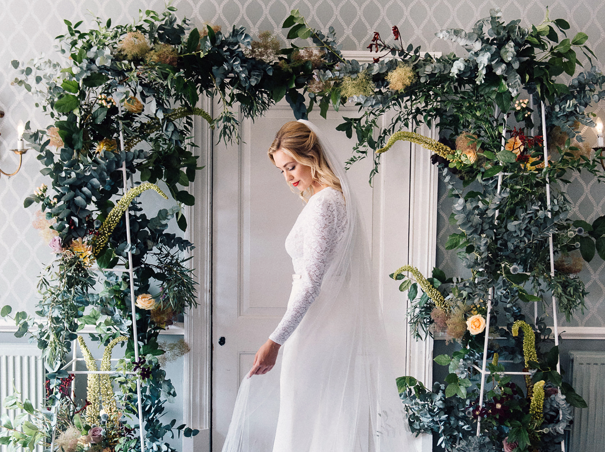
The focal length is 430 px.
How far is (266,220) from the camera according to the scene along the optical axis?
2315mm

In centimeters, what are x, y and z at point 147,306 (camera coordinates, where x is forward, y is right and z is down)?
(189, -67, 35)

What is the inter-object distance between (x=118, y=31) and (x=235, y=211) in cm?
98

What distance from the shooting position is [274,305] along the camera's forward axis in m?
2.34

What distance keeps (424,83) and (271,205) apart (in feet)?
3.16

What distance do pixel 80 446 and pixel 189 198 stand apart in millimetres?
1194

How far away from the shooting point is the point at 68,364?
1.94m

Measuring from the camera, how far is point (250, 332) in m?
2.33

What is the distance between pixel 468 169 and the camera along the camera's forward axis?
203cm

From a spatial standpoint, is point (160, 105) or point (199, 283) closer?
point (160, 105)

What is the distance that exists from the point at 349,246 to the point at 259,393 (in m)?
0.75

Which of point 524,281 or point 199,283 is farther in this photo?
point 199,283

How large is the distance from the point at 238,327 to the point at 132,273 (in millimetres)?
690

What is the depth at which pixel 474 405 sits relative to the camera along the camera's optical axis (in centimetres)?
197

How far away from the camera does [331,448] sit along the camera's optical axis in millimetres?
1649

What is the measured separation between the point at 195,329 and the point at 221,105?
46.1 inches

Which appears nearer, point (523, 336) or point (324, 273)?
point (324, 273)

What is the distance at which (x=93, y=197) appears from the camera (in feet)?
6.60

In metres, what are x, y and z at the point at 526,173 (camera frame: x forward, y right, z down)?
(1.85, 0.96, -0.22)

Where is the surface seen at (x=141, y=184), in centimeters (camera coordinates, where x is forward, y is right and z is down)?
(205, -76, -20)

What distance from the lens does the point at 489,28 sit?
79.1 inches
